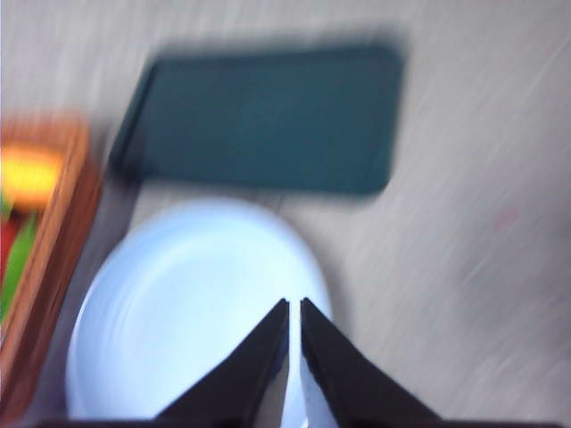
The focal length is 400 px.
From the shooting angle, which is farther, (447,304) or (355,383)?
(447,304)

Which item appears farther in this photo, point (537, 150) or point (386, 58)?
point (386, 58)

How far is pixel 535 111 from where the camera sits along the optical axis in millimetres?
287

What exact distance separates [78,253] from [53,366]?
9.4cm

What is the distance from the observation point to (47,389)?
1.060ft

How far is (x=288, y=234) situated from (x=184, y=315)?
102 mm

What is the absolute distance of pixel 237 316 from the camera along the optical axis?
299mm

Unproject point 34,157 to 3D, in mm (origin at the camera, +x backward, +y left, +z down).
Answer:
(-360, 230, -49)

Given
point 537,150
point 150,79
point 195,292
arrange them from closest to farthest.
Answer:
point 537,150 → point 195,292 → point 150,79

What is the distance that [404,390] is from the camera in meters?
0.074

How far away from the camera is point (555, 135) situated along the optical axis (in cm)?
27.6

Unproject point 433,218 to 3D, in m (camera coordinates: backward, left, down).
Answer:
(-0.281, -0.097, 0.004)

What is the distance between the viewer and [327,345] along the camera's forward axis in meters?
0.091

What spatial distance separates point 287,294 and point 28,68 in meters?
0.460

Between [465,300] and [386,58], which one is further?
[386,58]

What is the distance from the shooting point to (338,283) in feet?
0.931

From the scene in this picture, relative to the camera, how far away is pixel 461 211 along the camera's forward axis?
0.909 ft

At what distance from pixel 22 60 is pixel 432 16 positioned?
0.498 metres

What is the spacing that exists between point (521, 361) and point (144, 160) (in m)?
0.335

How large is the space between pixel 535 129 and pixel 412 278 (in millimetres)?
136

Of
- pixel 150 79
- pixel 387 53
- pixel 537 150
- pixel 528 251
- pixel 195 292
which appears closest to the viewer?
pixel 528 251

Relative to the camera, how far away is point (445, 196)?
0.284m

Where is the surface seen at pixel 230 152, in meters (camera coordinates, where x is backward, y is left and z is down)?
(-0.350, 0.054, -0.053)
